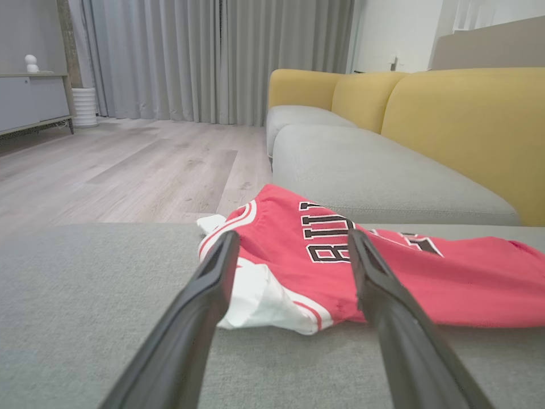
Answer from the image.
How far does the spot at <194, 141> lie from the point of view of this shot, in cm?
259.9 cm
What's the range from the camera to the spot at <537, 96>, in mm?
649 mm
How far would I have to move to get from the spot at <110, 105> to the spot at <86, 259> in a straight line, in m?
3.825 m
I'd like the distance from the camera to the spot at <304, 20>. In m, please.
3.210 m
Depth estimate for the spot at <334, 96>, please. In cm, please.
260.9 cm
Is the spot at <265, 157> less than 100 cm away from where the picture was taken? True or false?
false
